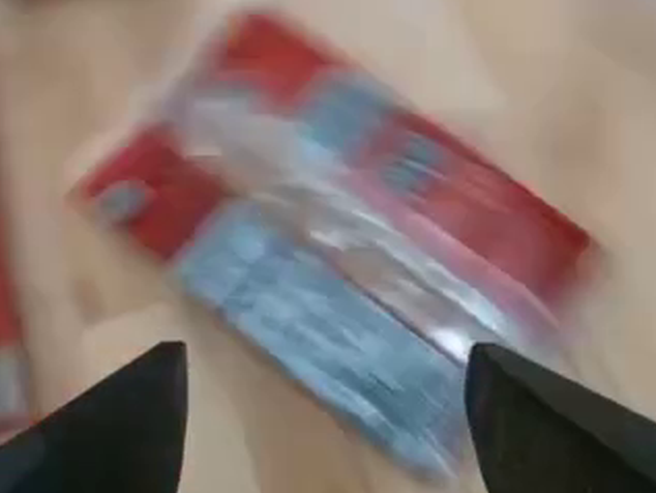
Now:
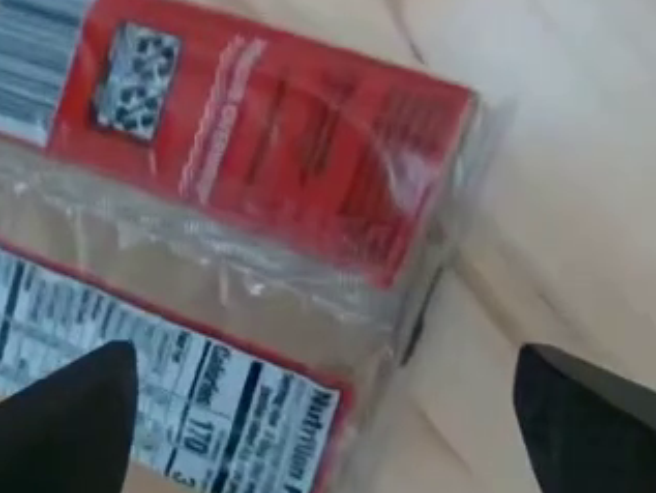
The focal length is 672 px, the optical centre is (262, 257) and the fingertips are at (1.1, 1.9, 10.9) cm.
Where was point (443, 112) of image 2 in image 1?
[574, 242]
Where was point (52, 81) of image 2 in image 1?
[356, 140]
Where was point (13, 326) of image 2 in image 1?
[255, 278]
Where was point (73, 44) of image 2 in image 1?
[378, 125]
